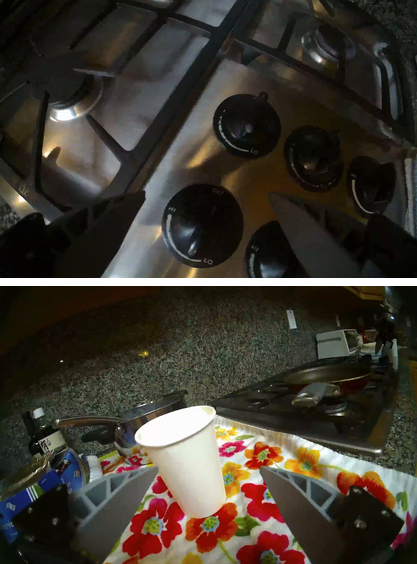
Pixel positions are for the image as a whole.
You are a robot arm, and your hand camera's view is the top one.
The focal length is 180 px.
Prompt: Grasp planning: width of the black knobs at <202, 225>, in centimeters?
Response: About 6.8 cm

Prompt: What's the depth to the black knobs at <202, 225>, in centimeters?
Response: About 13.8 cm

